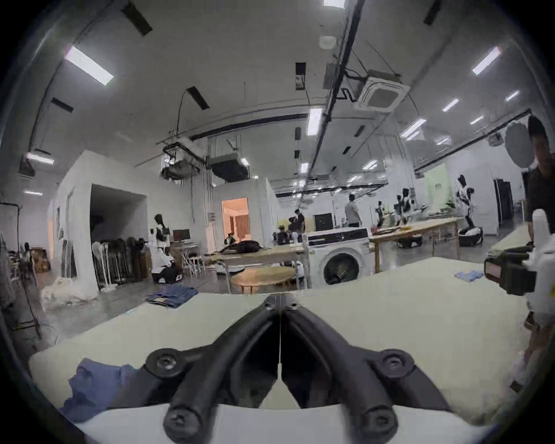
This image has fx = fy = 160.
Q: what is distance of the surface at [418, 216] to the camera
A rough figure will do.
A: 331 centimetres
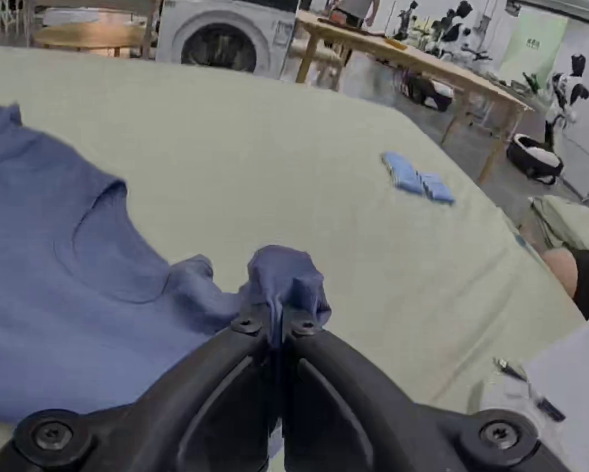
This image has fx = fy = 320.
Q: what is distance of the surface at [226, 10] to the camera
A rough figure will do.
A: 106 centimetres
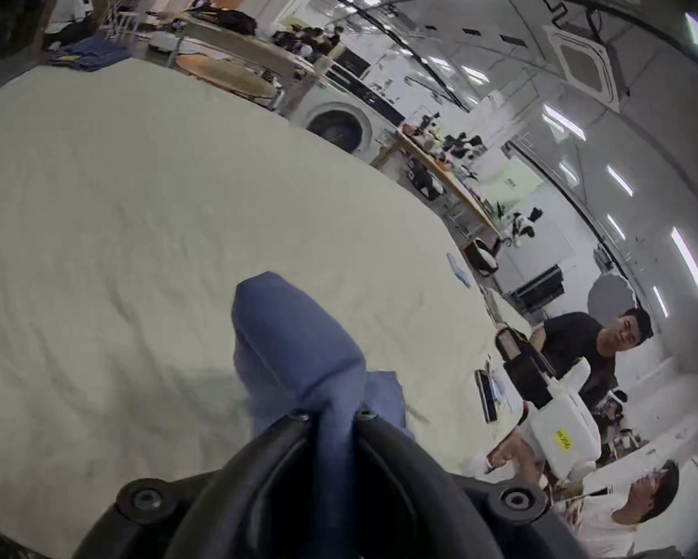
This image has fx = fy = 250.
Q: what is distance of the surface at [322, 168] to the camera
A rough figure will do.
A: 71 centimetres
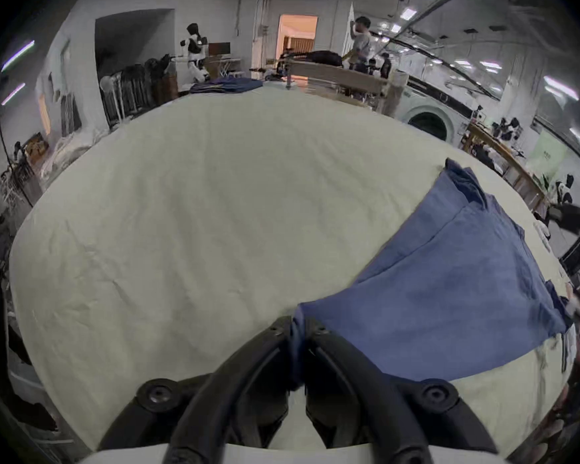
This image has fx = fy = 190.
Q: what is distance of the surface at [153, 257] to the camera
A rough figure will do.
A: 15 centimetres
